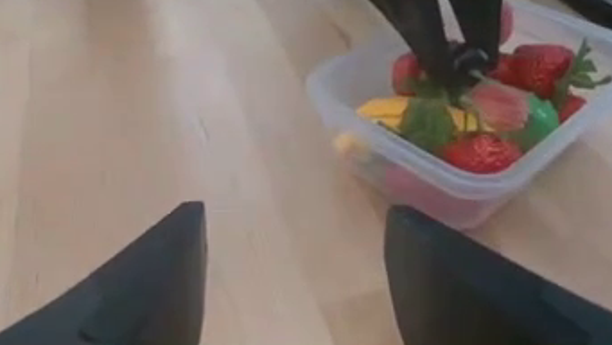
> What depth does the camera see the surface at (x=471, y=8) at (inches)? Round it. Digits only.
12
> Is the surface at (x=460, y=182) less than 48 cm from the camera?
yep
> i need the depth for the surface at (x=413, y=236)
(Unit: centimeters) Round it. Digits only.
9
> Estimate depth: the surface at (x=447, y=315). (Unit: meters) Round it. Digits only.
0.08
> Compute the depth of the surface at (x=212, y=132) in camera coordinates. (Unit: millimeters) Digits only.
360
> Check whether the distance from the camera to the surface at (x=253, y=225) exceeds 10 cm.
yep
